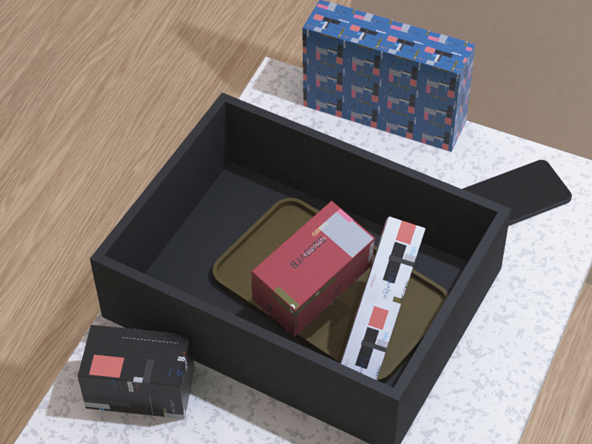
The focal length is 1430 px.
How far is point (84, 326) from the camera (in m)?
2.604
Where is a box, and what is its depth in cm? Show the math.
Location: (137, 371)
Opposite edges: (80, 365), (193, 377)
Apparent span = √((193 − 80)² + (377 − 365)²) = 114 px
Real span ≈ 13.3 cm
Distance = focal length × real span / apparent span = 1430 × 13.3 / 114 = 166.8 cm
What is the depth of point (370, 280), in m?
1.635
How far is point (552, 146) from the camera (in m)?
2.415
